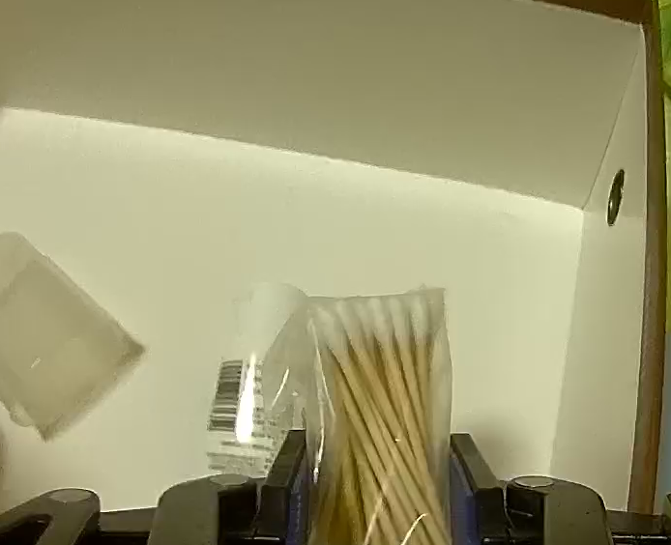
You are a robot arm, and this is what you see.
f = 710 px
Say the depth of the point at (59,509). Give it in cm. Leave out the unit.
Answer: 8.7
Range to the point at (306,265) (cm)? Leave out the unit.
Answer: 30.0
The point at (409,377) from the point at (59,509), distance (cm)? Leave out the unit.
Answer: 7.1
quick q: the point at (409,377) farther from cam than the point at (69,468)?
Answer: No
How far from the point at (145,218) is the point at (81,2) (cm)? Leave out the unit.
Answer: 10.2
distance from camera to the point at (81,2) (cm)? Leave out the unit.
Answer: 28.7
